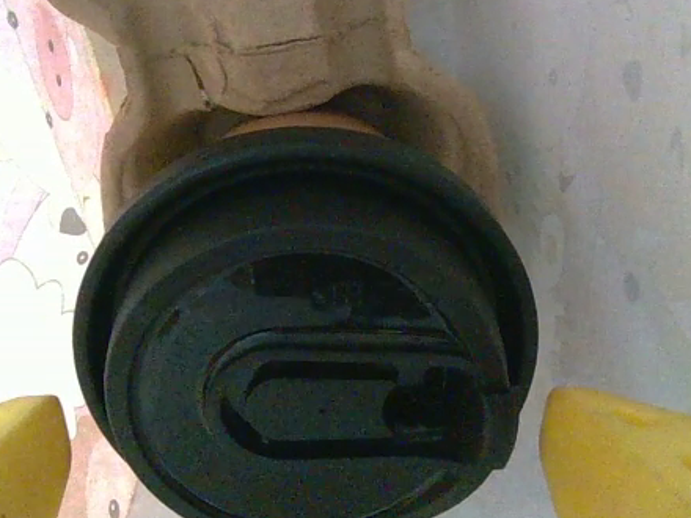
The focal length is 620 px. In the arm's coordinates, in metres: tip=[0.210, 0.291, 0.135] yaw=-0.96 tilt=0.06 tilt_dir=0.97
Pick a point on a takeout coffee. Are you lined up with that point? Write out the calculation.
Takeout coffee: pixel (305, 339)
Spot straight below the gripper: (306, 381)
Gap right in the picture ≈ 0.000 m
Gap up in the picture ≈ 0.009 m
Picture right, in the arm's axes = (cos(yaw), sin(yaw)) = (cos(-0.96), sin(-0.96)) = (0.574, -0.819)
Picture up, in the arm's axes = (-sin(yaw), cos(yaw)) = (0.819, 0.574)
Move = gap right × picture right + gap up × picture up = 0.000 × (0.574, -0.819) + 0.009 × (0.819, 0.574) = (0.007, 0.005) m
Goal = tip + move = (0.210, 0.291) + (0.007, 0.005) = (0.217, 0.296) m
Distance to move = √(0.007² + 0.005²) = 0.009 m
Lined up (within 0.02 m)? 0.009 < 0.02, so yes
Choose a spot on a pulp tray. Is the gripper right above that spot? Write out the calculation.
Pulp tray: pixel (264, 3)
Spot straight below the gripper: (306, 381)
Gap right in the picture ≈ -0.009 m
Gap up in the picture ≈ 0.055 m
Picture right, in the arm's axes = (cos(yaw), sin(yaw)) = (cos(-0.96), sin(-0.96)) = (0.574, -0.819)
Picture up, in the arm's axes = (-sin(yaw), cos(yaw)) = (0.819, 0.574)
Move = gap right × picture right + gap up × picture up = -0.009 × (0.574, -0.819) + 0.055 × (0.819, 0.574) = (0.040, 0.039) m
Goal = tip + move = (0.210, 0.291) + (0.040, 0.039) = (0.250, 0.330) m
Distance to move = √(0.040² + 0.039²) = 0.056 m
Lined up (within 0.02 m)? 0.056 ≥ 0.02, so no
